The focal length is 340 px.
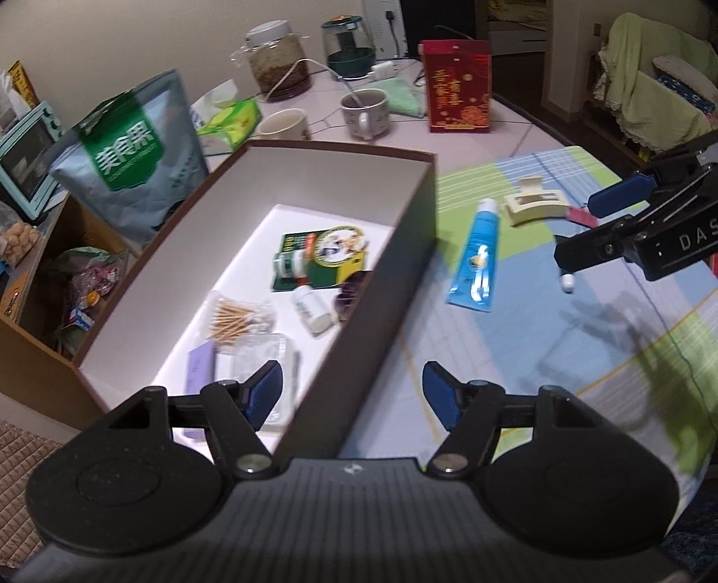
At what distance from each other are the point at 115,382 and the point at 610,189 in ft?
1.616

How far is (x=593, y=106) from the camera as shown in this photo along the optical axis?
61.52 inches

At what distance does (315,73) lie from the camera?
0.822 meters

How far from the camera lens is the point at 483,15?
203.0 centimetres

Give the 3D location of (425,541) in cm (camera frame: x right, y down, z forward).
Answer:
(1.1, 4.0, 4.0)

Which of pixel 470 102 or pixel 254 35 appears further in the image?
pixel 254 35

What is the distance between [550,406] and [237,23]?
1.334 m

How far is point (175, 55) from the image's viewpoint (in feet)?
2.833

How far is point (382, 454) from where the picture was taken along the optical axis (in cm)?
26.4

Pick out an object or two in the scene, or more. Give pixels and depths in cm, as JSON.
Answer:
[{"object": "small bottle", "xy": [313, 310], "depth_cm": 33.2}, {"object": "blue tube", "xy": [475, 255], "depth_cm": 34.3}, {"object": "blue-green snack bag", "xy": [130, 162], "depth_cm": 30.1}, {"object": "brown box", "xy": [382, 292], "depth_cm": 25.4}]

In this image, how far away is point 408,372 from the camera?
303 mm

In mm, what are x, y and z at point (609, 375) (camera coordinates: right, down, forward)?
(252, 89, 250)

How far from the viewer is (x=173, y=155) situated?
1.093ft

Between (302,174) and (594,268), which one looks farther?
(302,174)

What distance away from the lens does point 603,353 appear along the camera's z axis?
0.264 metres

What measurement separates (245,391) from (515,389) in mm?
256

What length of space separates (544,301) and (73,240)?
1336 mm

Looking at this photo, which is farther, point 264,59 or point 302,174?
point 264,59
